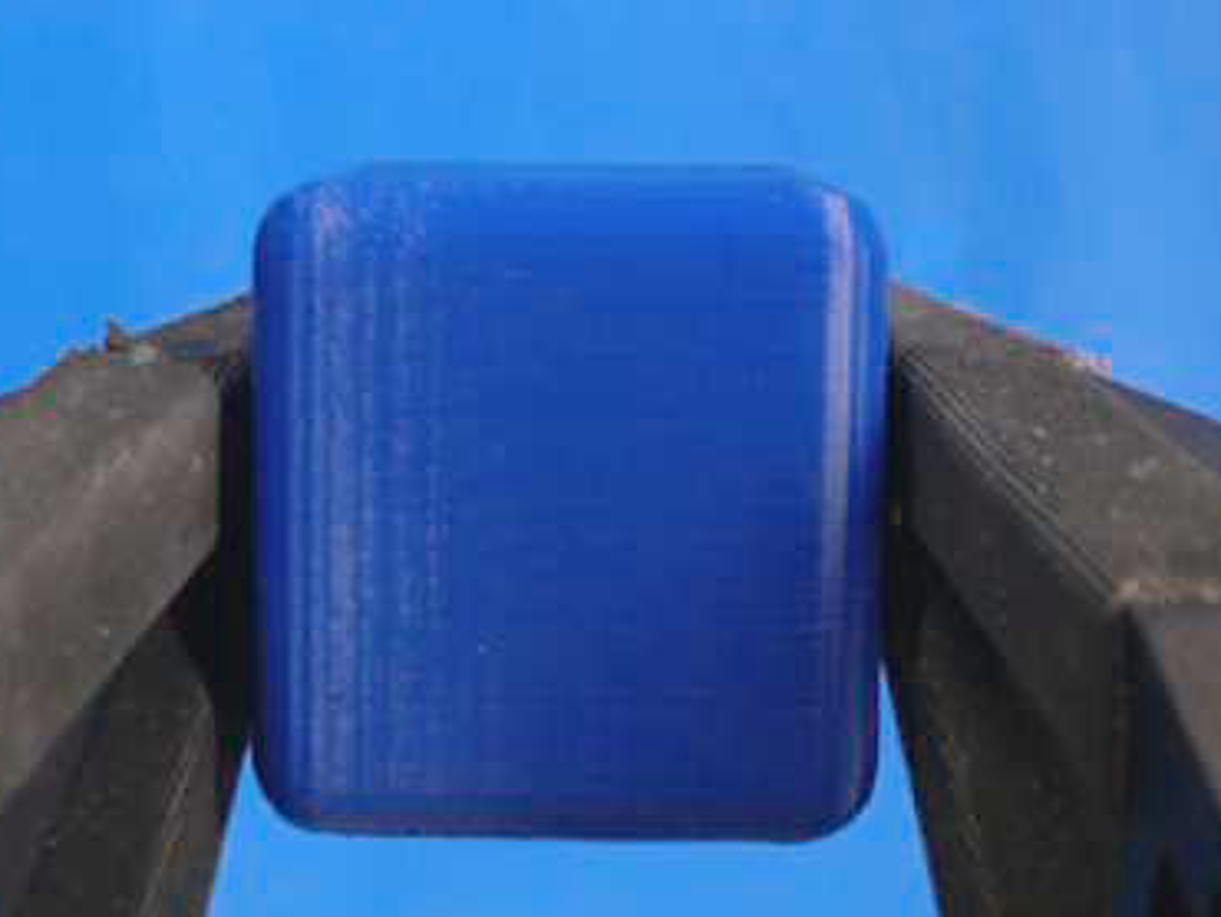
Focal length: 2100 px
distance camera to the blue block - 12.6 centimeters.
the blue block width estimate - 3.8 centimeters.
